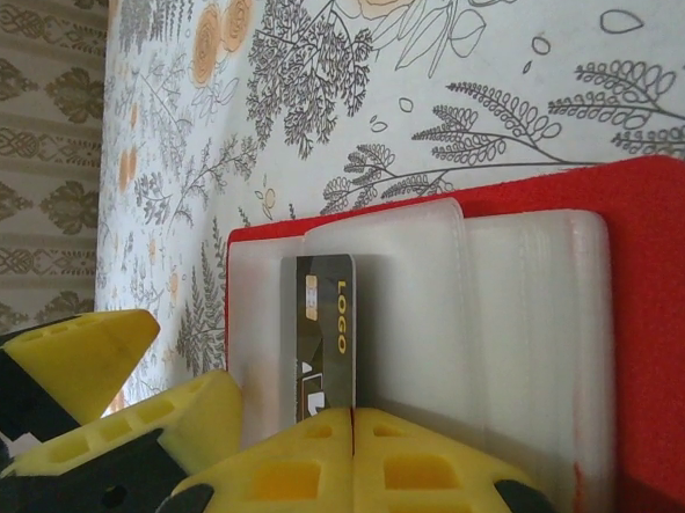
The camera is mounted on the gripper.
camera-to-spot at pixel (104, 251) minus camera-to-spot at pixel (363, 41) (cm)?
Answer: 35.2 cm
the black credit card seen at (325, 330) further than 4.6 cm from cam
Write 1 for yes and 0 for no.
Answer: 1
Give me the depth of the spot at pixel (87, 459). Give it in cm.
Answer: 11.6 cm
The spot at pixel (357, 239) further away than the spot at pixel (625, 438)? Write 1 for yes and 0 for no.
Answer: 1
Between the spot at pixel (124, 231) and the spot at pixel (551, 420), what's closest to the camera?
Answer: the spot at pixel (551, 420)
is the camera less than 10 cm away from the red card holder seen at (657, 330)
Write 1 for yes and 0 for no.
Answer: 1
